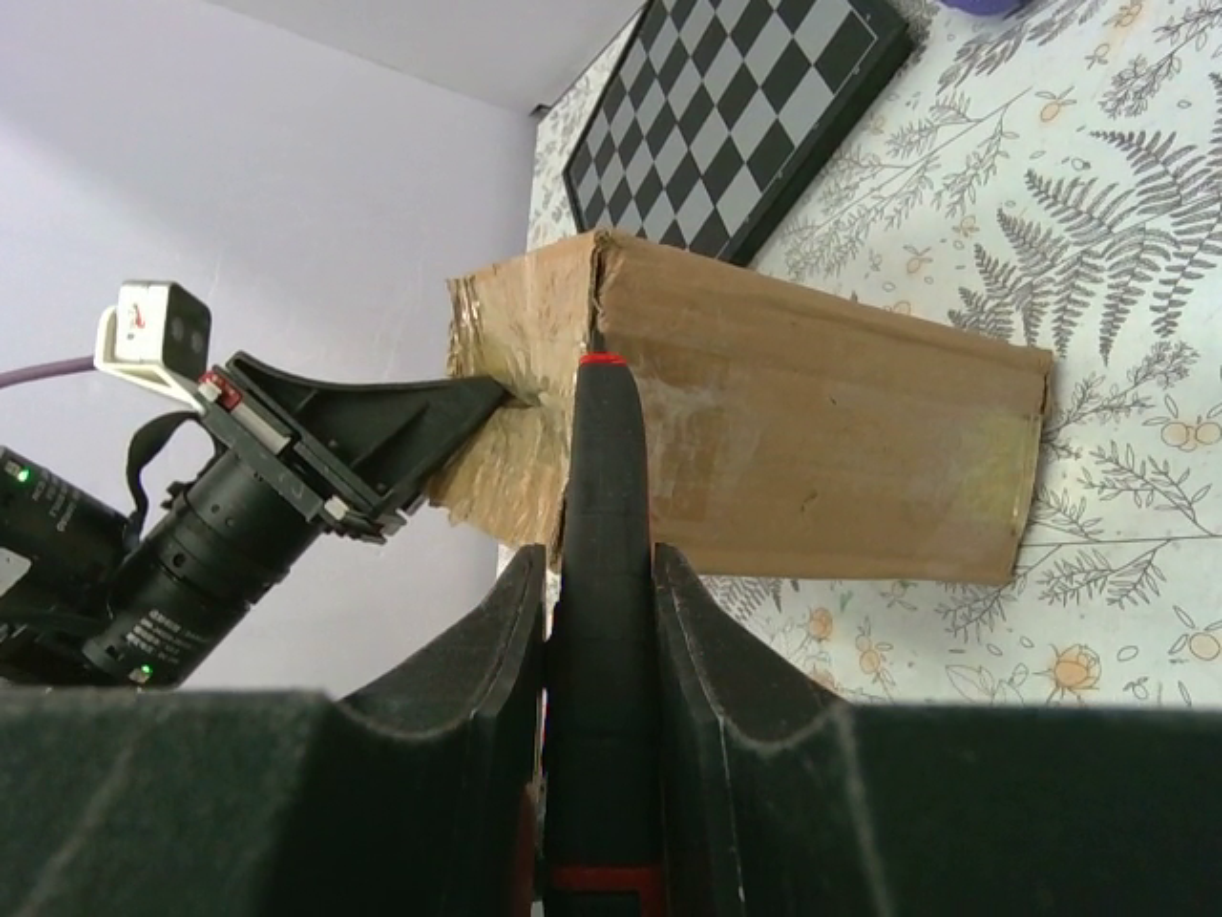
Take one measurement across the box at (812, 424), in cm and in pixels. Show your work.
Real size ≈ 26.2 cm
Opposite edges: (452, 373), (1036, 457)
Apparent size = √((1036 − 452)² + (457 − 373)²) = 590 px
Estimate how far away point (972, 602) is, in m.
0.340
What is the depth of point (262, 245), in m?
0.794
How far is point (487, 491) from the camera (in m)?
0.312
